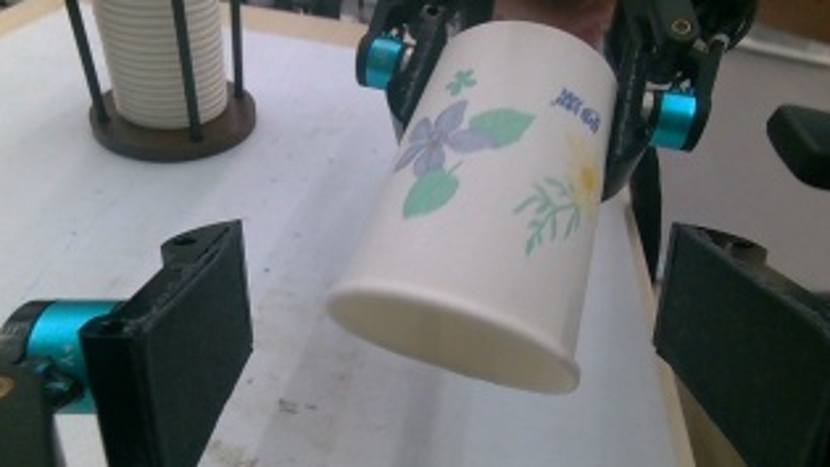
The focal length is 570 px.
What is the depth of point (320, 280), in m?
0.294
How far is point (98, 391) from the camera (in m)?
0.069
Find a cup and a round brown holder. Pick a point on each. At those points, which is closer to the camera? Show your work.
Cup: pixel (459, 291), depth ~ 10.9 cm
Round brown holder: pixel (164, 146), depth ~ 35.3 cm
Compare the depths: 10.9 < 35.3
Answer: cup
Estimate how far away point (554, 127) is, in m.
0.131
